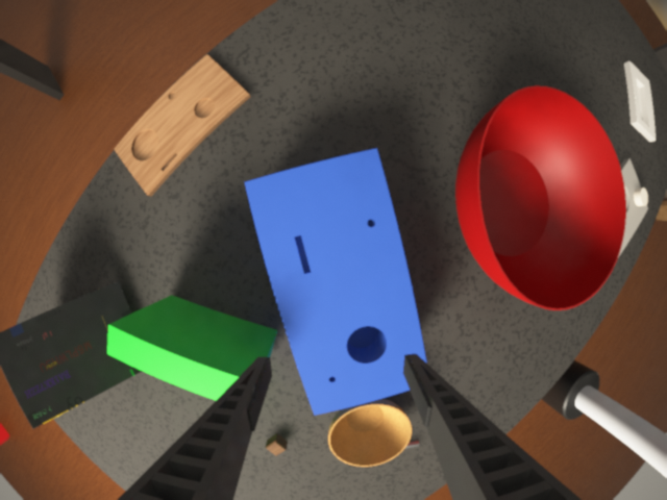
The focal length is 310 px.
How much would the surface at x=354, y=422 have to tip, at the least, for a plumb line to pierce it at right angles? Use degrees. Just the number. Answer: 1
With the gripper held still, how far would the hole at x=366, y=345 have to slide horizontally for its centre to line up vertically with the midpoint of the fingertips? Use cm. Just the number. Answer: 4.2
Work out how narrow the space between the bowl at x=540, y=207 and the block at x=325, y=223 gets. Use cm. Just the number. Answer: 6.2
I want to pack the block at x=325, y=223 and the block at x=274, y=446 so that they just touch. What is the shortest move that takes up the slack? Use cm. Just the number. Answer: 9.6
